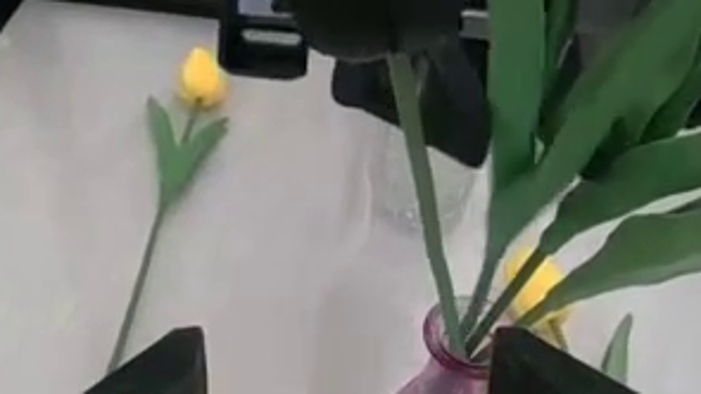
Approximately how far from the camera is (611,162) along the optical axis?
20.4cm

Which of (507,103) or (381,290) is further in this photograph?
(381,290)

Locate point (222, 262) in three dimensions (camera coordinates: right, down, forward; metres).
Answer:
(-0.079, 0.040, 0.461)

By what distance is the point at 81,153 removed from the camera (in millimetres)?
513

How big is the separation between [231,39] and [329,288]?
22.3cm

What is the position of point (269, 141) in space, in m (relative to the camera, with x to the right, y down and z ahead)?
(-0.058, -0.039, 0.544)

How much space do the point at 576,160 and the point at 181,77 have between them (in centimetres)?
39.7

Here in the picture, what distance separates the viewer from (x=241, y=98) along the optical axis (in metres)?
0.573

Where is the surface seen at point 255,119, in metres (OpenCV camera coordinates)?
(-0.070, -0.056, 0.559)

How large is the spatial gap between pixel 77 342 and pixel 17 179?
141 millimetres

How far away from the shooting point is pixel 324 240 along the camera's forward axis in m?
0.483

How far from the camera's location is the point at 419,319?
45.0cm

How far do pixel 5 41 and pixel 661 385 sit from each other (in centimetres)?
52.3

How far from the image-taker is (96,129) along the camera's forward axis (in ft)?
1.738

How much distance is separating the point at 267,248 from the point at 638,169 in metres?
0.306

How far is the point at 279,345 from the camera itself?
16.67 inches

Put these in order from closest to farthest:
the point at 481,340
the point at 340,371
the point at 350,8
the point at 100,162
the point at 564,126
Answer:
the point at 350,8, the point at 564,126, the point at 481,340, the point at 340,371, the point at 100,162

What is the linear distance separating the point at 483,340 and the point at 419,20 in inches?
5.99

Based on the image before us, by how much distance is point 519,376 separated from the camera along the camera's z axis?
93 mm

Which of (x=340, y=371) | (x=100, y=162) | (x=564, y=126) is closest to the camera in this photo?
(x=564, y=126)

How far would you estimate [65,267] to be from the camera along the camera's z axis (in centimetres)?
44.3

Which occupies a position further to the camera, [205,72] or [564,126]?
[205,72]

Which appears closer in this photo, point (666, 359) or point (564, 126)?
point (564, 126)
